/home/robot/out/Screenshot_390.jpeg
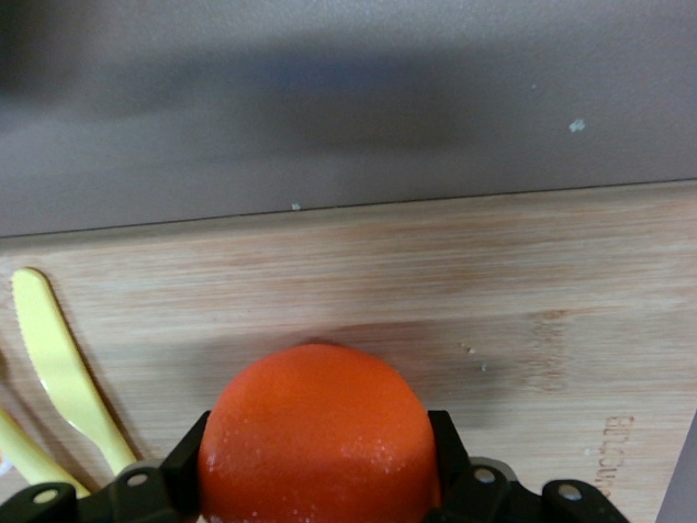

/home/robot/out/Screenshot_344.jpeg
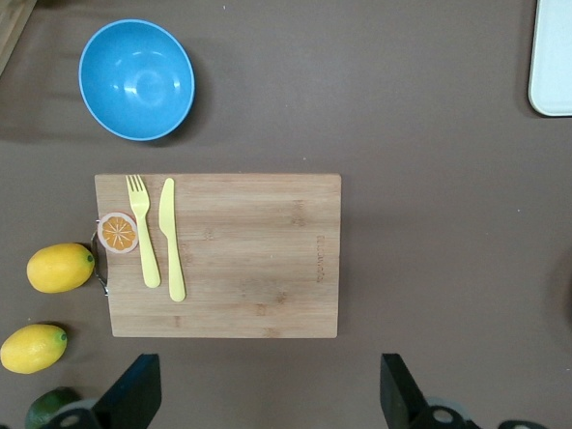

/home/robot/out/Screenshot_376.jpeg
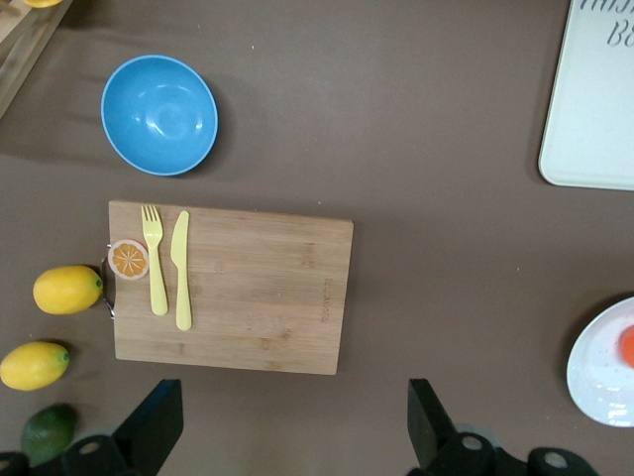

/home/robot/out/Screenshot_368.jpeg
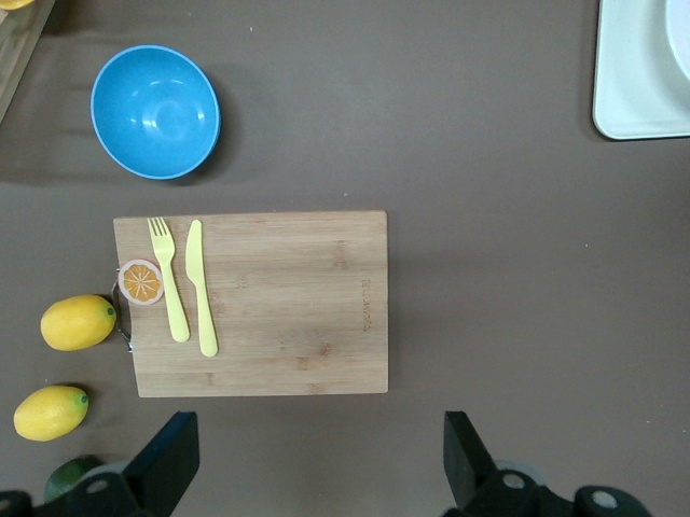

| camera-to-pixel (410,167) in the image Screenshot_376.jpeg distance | 52.0 cm |
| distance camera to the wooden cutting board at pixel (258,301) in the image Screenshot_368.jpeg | 51.9 cm |
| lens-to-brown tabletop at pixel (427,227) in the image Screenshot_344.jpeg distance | 51.9 cm |
